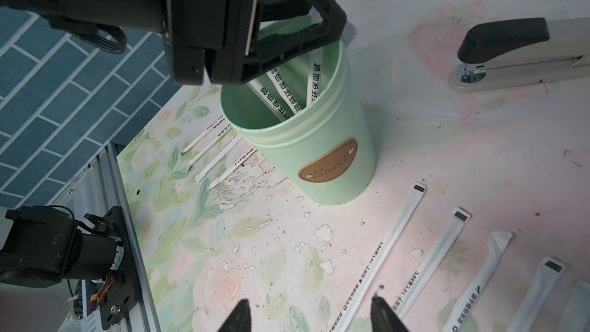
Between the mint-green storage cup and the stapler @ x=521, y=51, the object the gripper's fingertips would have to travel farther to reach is the stapler.
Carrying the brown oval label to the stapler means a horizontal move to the right in the frame.
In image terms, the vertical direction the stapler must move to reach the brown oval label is down.
